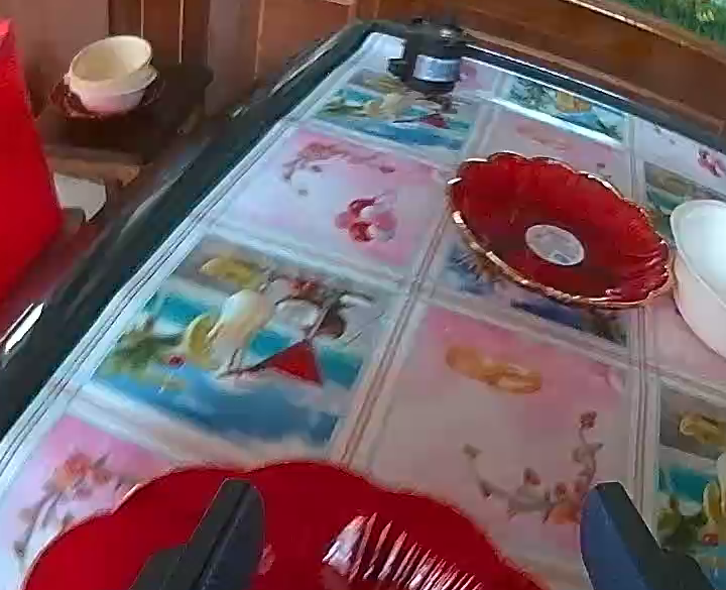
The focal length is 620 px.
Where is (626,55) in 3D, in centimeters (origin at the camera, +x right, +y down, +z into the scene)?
(54.5, -51.9, 117.0)

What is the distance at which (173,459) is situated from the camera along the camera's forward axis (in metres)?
0.26

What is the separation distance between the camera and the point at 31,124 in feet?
1.98

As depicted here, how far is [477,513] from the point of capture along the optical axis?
0.27 m

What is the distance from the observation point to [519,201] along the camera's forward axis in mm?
441

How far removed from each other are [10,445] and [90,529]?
94 millimetres

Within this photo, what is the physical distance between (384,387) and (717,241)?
0.28 meters

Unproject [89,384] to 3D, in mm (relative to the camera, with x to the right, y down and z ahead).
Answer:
(-136, 42, 285)

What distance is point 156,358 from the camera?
303mm

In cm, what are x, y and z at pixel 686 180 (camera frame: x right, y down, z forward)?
(31.4, -11.9, 54.7)

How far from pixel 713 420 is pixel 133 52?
3.285 ft

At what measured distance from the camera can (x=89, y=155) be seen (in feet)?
2.94

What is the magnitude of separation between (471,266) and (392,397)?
12.1 centimetres

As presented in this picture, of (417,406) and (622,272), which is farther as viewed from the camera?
(622,272)

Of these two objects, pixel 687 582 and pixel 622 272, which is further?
pixel 622 272

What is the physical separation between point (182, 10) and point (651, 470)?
1.44m

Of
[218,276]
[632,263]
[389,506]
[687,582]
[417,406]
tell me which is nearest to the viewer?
[687,582]

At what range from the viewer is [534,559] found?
0.25m

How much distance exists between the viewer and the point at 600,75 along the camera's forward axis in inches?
47.91

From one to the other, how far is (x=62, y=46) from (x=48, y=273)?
1317 mm

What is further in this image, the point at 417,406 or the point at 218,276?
the point at 218,276

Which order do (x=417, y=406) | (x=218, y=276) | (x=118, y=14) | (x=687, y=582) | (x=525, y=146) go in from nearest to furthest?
1. (x=687, y=582)
2. (x=417, y=406)
3. (x=218, y=276)
4. (x=525, y=146)
5. (x=118, y=14)

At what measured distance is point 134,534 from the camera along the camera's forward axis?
0.20 metres
